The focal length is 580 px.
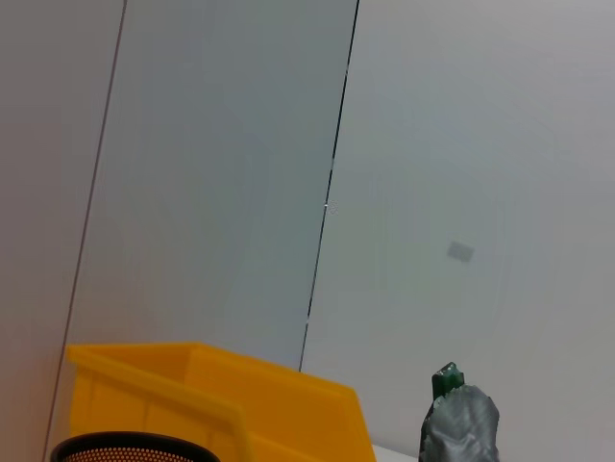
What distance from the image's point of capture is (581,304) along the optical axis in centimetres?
68.5

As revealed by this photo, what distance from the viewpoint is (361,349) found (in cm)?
79.6

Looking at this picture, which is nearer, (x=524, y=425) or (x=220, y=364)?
(x=220, y=364)

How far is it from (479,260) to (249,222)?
0.294 metres

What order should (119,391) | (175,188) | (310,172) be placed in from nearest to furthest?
1. (119,391)
2. (175,188)
3. (310,172)

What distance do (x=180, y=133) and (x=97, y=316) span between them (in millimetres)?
189

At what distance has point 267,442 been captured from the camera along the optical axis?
49.6cm

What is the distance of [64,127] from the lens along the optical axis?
46.3 cm

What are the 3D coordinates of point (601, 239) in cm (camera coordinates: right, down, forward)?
(34.7, 0.6, 68.3)

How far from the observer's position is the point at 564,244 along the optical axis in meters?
0.700

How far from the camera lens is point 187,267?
602 mm

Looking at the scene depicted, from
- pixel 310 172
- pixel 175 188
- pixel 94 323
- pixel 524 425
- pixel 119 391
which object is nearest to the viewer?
pixel 119 391

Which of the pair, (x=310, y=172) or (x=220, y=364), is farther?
(x=310, y=172)

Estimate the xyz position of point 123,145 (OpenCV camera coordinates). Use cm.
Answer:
(-15.5, -7.7, 51.4)

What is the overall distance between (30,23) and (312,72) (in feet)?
1.322

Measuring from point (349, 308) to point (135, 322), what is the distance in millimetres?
344

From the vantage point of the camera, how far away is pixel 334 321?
81.7 centimetres

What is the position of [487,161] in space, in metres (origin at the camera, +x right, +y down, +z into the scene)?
(0.238, -0.092, 0.750)

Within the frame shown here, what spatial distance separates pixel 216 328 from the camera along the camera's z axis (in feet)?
2.151

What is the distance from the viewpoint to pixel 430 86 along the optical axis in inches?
31.21

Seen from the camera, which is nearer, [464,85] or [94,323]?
[94,323]

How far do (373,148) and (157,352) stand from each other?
0.436m

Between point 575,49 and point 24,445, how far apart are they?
721 millimetres
